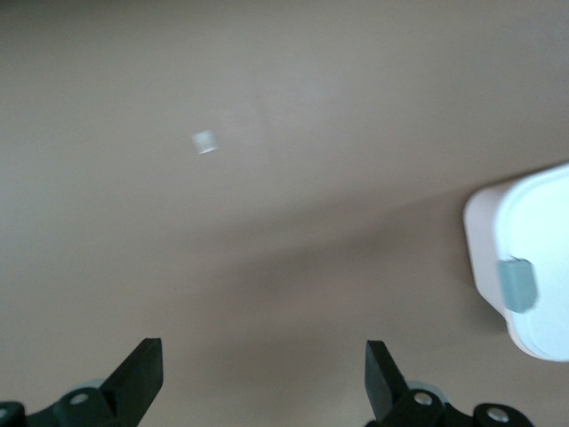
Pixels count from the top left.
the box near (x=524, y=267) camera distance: 392 millimeters
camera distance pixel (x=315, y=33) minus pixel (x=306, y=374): -105 millimeters
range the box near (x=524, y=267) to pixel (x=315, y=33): 400 millimeters
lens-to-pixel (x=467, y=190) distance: 515 millimeters
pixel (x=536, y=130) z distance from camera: 499 millimeters
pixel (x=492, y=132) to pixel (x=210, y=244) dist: 453 millimeters
